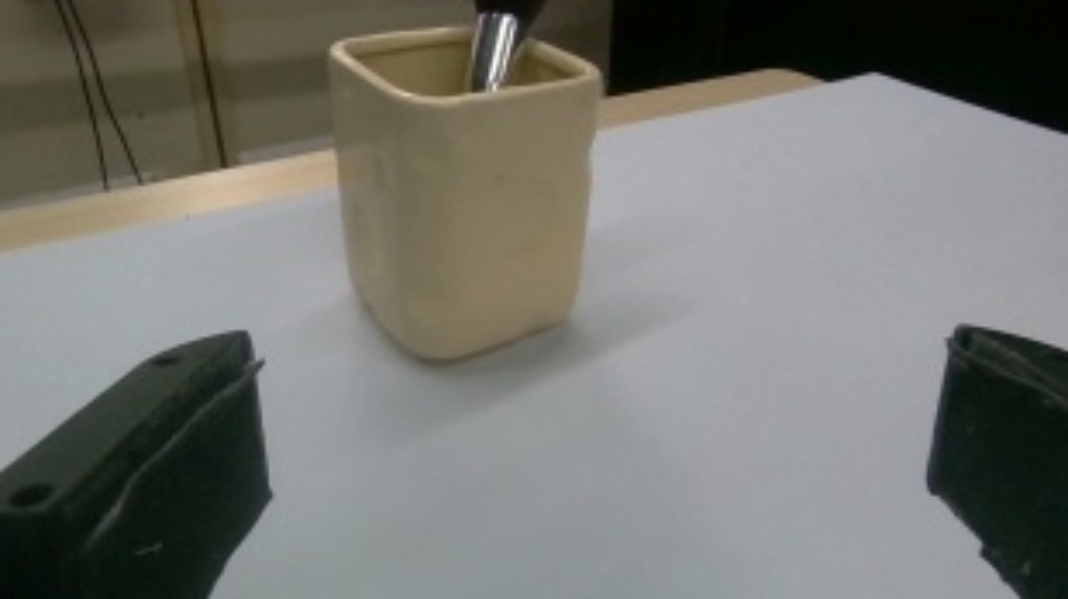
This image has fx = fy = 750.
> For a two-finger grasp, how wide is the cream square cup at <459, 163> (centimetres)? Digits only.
9.4
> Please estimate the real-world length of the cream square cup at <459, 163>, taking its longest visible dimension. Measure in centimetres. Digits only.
13.2
